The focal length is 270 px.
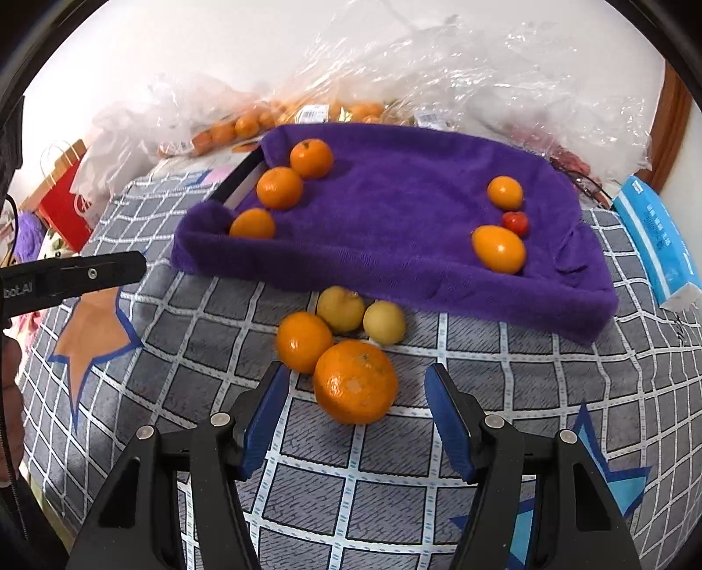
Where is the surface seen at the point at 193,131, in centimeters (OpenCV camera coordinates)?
(-23.3, -23.9, 27.9)

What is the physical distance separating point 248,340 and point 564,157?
0.420 m

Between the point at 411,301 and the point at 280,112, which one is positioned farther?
the point at 280,112

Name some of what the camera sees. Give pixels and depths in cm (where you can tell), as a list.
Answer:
- checked cloth (219, 316): 17.2 cm
- red bag (66, 197)
- purple towel (395, 211): 21.7 cm

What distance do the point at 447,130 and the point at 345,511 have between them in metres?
0.373

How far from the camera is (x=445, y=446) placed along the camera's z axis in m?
0.081

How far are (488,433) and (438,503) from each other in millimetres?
72

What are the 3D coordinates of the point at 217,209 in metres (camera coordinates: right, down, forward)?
(-0.117, -0.074, 0.197)

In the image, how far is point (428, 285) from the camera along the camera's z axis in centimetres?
15.1

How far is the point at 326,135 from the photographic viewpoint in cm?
27.1

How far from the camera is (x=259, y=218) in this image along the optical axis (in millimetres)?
184

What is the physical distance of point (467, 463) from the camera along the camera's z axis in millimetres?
63

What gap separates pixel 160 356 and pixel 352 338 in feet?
0.451

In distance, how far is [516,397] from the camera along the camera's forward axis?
13.2 cm

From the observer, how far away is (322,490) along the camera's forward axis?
11.0 centimetres

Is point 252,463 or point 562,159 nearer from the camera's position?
point 252,463

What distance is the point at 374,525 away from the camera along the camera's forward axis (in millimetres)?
96

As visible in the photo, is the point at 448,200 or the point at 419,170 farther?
the point at 419,170
